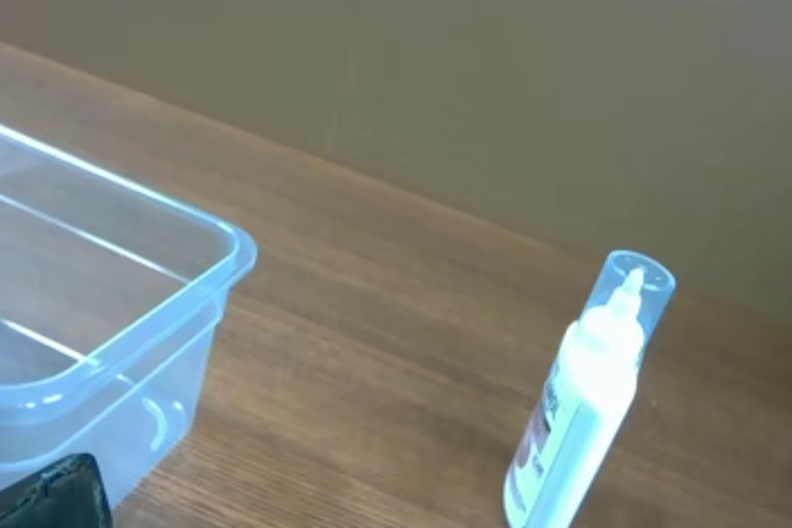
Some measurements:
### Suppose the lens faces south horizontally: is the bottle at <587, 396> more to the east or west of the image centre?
west

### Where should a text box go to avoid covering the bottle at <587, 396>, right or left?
left

